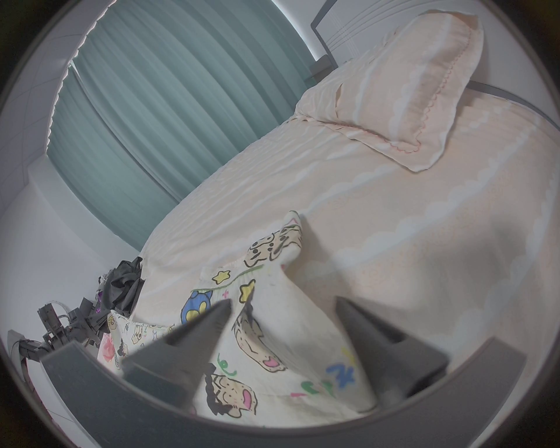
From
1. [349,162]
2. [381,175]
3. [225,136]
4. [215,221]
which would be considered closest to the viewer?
[381,175]

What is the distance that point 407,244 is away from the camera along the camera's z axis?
0.085 metres

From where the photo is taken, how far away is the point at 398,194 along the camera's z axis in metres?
0.112

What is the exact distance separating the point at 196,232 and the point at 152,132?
1396mm

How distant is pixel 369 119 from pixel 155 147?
5.416ft

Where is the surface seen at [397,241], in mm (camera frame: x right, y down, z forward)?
(85, 12, 91)

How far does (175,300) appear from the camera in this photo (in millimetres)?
198

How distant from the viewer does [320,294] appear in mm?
99

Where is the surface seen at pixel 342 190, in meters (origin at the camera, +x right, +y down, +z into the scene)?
(0.068, -0.037, 0.152)

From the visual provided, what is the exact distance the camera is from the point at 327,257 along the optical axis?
113 millimetres

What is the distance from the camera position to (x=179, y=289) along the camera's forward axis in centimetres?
21.2

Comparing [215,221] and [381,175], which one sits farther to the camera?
[215,221]

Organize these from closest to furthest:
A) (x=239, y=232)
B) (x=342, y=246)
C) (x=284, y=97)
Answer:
(x=342, y=246) → (x=239, y=232) → (x=284, y=97)

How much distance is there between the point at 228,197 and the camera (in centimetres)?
36.8

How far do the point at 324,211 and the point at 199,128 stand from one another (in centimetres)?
137.4

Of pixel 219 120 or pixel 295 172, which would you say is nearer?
pixel 295 172

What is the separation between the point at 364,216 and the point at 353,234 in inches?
0.81

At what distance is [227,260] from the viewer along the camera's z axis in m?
0.187

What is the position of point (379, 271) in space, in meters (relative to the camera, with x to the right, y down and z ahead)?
(0.066, 0.031, 0.086)

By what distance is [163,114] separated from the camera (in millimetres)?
885

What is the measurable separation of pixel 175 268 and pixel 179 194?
144.4 cm

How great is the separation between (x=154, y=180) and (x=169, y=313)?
1.655 m
